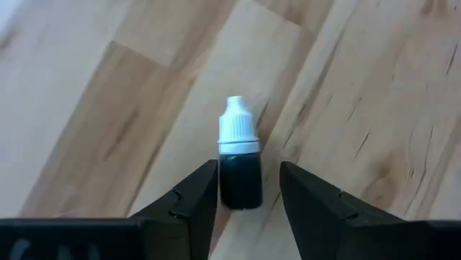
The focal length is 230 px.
Q1. the blue-capped bottle located at (240,179) how wide
Report lengths in centimeters. Round it.
A1. 2 centimeters

Q2. Please tell me how long the blue-capped bottle located at (240,179) is. Report lengths in centimeters. Round it.
A2. 5 centimeters

Q3. Tell me the actual length of the white cap located at (239,140). Report lengths in centimeters. Round it.
A3. 3 centimeters

